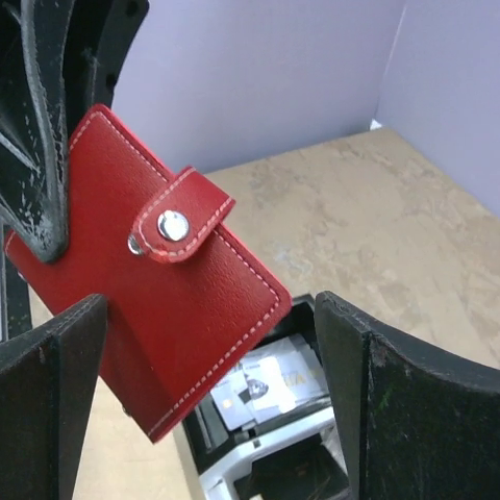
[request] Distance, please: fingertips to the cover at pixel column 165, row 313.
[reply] The separation between the fingertips and the cover at pixel column 165, row 313 measures 19 mm.
